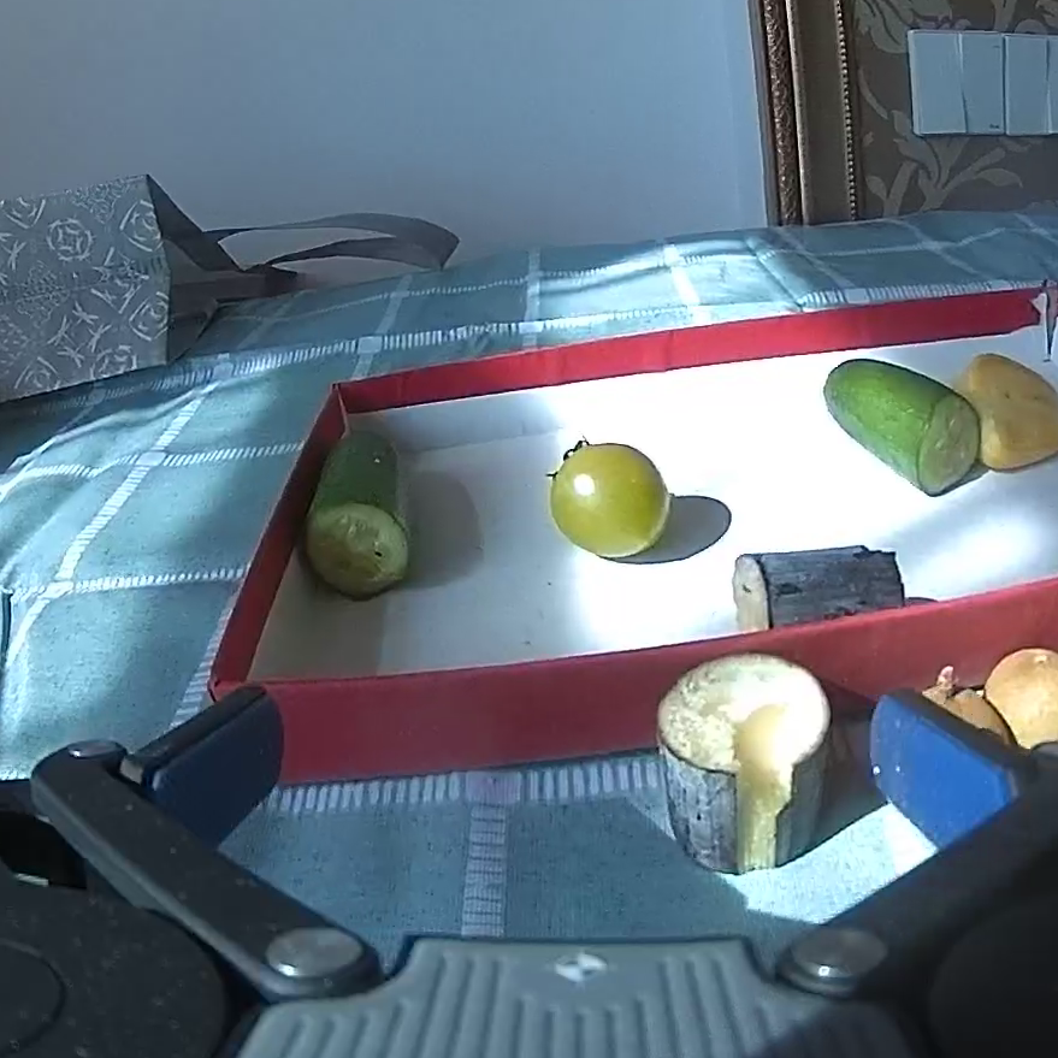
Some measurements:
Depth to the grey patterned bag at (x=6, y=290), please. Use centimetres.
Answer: 47.5 centimetres
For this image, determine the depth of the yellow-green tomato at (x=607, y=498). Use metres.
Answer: 0.260 metres
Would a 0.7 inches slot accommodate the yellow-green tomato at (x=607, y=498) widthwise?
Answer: No
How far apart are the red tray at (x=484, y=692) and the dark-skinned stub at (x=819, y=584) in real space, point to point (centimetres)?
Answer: 7.9 centimetres
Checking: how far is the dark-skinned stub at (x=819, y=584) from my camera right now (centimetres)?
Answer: 19.8 centimetres
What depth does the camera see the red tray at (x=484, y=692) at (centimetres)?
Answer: 18.9 centimetres
